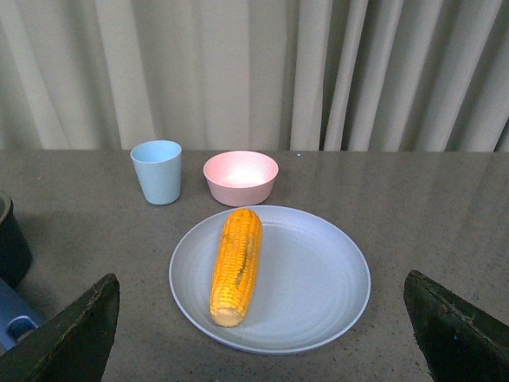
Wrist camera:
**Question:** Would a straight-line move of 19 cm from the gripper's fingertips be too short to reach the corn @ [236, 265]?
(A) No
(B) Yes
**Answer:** B

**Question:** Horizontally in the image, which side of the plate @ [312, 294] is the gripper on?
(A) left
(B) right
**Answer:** A

